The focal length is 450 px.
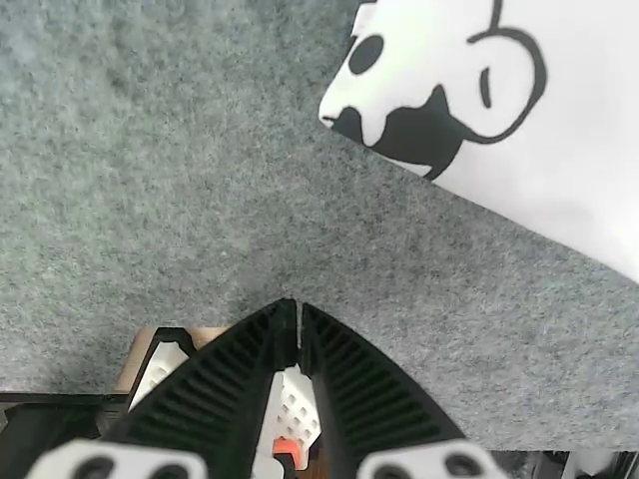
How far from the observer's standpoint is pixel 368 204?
0.198m

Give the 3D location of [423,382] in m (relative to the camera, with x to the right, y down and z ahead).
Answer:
(0.052, 0.078, 0.247)

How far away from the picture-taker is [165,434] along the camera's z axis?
8.1 cm

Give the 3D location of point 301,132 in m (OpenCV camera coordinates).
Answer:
(-0.012, -0.044, 0.184)

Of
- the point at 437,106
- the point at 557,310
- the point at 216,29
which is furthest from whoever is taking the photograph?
the point at 557,310

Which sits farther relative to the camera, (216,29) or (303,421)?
(303,421)

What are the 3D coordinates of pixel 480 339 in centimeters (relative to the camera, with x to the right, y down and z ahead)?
(7.7, 5.1, 23.1)

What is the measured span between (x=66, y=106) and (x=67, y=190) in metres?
0.038

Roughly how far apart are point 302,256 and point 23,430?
193 millimetres

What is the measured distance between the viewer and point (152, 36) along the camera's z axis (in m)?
0.170

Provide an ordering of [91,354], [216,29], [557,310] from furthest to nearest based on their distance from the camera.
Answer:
[91,354] > [557,310] > [216,29]

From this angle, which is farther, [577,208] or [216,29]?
[216,29]

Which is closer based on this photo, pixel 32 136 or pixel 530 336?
pixel 32 136

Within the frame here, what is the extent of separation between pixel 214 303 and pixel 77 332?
81 millimetres

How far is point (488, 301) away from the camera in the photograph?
22.0 centimetres

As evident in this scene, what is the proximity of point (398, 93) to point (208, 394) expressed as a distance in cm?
8.5

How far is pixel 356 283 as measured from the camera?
0.219 m

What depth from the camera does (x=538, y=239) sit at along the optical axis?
20.3cm

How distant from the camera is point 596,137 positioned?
0.118m

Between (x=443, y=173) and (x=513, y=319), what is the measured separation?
0.126m

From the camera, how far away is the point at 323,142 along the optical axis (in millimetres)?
186

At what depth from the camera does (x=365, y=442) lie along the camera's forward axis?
8.2cm

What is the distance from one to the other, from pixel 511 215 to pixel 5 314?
254mm
